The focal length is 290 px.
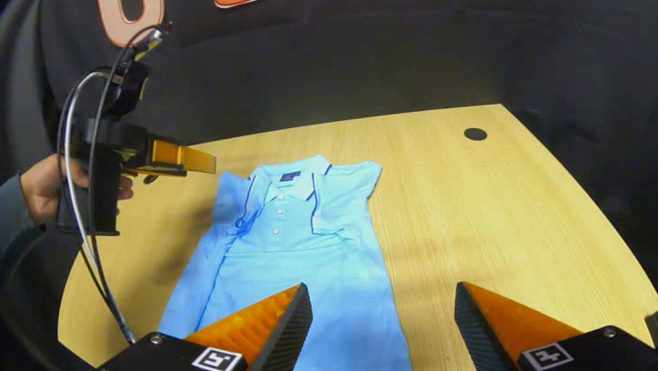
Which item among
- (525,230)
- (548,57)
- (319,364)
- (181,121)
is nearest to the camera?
(319,364)

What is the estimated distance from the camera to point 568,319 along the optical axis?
216mm

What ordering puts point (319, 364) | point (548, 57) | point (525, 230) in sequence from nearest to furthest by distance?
point (319, 364), point (525, 230), point (548, 57)

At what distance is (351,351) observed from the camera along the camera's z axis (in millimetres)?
274

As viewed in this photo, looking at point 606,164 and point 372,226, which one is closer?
point 372,226

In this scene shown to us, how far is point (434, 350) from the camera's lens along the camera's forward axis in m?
0.25

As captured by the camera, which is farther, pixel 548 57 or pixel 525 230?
pixel 548 57

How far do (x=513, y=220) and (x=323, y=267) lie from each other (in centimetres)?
28.7

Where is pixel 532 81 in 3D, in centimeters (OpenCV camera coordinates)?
(47.9, -28.2, 51.9)

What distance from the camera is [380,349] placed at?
0.882 feet

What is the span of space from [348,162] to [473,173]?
0.24 m

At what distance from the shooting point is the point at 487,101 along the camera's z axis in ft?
1.99

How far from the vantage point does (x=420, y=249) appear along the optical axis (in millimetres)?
371

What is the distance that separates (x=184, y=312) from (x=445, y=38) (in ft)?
2.34

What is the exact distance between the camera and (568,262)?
0.28m

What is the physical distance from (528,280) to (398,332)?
0.586 ft

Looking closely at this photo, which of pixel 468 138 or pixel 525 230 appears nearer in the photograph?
pixel 525 230

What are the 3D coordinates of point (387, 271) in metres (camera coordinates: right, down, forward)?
(0.072, 0.128, 0.352)

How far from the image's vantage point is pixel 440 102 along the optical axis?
0.64m

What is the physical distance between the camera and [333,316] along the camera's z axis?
31.7 centimetres

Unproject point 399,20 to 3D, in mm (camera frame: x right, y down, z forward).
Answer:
(123, -358, 453)

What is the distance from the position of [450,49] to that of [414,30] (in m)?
0.09

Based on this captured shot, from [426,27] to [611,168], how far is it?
655mm
